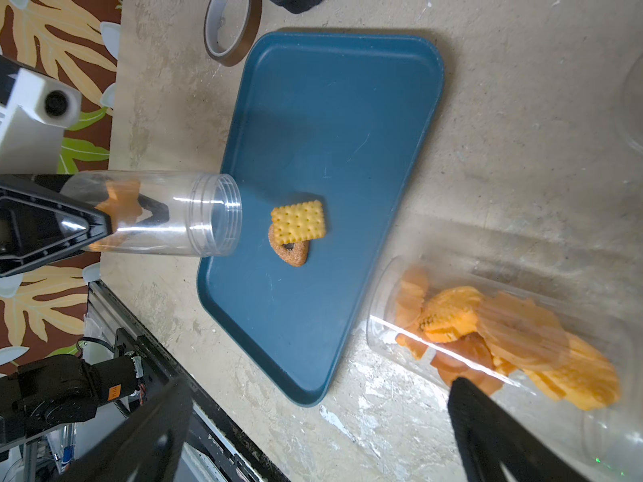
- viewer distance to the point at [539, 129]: 16.6 cm
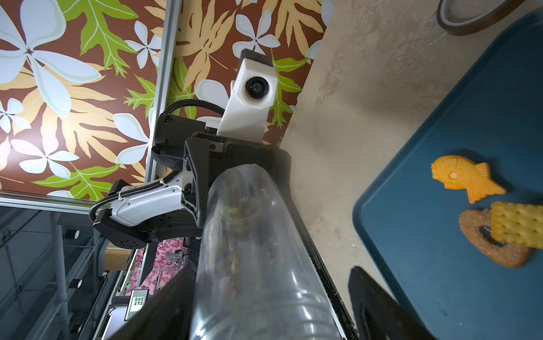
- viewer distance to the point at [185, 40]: 53.2 cm
